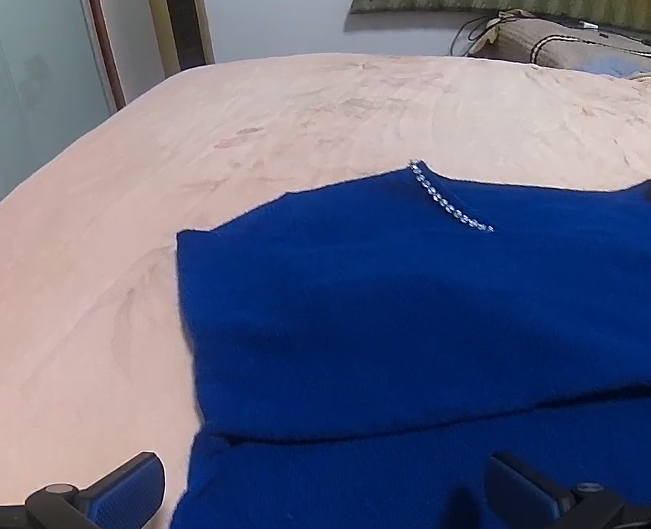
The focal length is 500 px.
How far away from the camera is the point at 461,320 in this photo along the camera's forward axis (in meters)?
0.198

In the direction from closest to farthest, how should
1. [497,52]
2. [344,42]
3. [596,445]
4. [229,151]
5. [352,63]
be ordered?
[596,445] < [229,151] < [352,63] < [497,52] < [344,42]

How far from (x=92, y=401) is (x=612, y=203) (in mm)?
339

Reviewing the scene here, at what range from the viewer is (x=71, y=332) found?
24.3 centimetres

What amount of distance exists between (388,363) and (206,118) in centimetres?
38.5

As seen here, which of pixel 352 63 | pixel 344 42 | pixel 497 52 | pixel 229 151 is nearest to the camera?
pixel 229 151

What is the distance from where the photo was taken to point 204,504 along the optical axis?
157 millimetres

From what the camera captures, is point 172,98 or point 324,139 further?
point 172,98

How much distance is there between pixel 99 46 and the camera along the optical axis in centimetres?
131.2

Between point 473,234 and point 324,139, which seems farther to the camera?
point 324,139

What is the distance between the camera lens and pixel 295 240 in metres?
0.275

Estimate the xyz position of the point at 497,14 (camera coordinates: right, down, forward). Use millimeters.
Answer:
(489, -744, 1260)

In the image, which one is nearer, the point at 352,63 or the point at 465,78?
the point at 465,78

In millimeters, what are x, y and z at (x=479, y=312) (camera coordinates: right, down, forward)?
(64, 19, 199)

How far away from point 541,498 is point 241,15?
147.6cm

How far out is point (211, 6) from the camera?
1.291 m

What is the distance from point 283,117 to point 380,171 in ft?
0.517

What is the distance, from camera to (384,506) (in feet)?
0.503

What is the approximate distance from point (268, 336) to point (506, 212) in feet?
0.566

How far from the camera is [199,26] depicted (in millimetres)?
1111

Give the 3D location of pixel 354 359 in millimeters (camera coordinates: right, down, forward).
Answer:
(11, 38, 197)

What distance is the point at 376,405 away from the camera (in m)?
0.183
